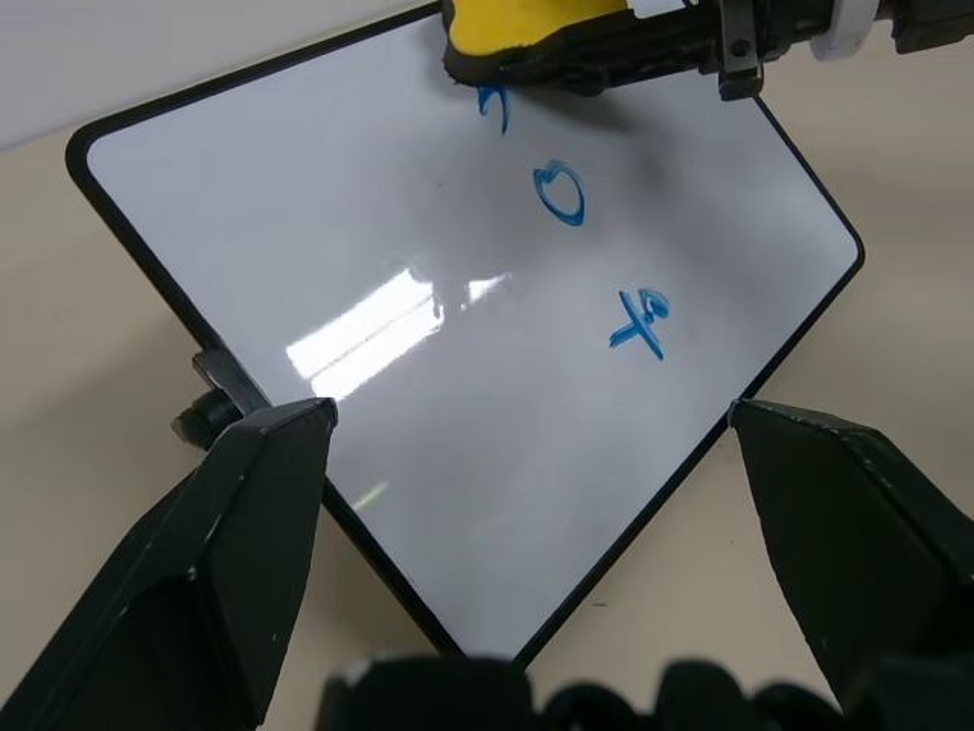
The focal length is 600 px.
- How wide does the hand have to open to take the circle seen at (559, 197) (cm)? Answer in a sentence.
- The circle seen at (559, 197) is approximately 2.6 cm in width.
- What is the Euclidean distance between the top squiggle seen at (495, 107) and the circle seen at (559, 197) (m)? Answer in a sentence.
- The top squiggle seen at (495, 107) and the circle seen at (559, 197) are 0.039 m apart.
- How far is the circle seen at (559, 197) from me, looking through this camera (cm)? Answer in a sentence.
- The circle seen at (559, 197) is at a depth of 21.6 cm.
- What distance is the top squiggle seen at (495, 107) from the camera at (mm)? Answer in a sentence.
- The camera sees the top squiggle seen at (495, 107) at a depth of 214 mm.
